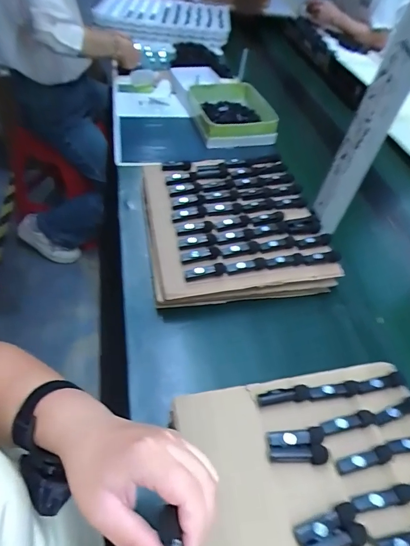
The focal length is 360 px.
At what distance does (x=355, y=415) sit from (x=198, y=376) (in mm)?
262

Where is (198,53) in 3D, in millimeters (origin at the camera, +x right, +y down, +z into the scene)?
(-22, -747, 1218)

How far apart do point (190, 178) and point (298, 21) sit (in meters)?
1.510

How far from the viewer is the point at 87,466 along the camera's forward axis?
0.248 metres

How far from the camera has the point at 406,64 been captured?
1.528 feet

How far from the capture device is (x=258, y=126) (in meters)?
0.875

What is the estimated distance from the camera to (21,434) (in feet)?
1.036

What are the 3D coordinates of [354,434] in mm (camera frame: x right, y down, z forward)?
(171, 185, 409)

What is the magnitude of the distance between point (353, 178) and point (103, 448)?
553 millimetres

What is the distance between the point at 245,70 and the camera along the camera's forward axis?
1.059 m

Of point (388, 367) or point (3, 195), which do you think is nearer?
point (388, 367)

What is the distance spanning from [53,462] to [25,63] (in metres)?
1.103

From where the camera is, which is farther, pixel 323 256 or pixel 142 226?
pixel 142 226

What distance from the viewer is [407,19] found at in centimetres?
44.4

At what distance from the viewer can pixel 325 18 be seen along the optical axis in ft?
5.262

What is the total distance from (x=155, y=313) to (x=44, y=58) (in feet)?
2.723

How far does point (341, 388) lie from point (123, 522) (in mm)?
301

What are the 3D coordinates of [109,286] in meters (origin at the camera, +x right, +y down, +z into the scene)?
(-0.375, 0.054, 1.404)

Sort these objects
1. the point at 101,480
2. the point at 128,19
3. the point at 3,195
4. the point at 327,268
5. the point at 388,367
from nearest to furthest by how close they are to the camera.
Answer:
1. the point at 101,480
2. the point at 388,367
3. the point at 327,268
4. the point at 128,19
5. the point at 3,195

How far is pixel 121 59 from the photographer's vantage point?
1121 mm

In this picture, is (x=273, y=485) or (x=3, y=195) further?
(x=3, y=195)

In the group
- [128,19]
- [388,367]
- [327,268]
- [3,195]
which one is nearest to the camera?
[388,367]

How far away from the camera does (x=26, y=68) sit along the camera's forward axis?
1.032 meters
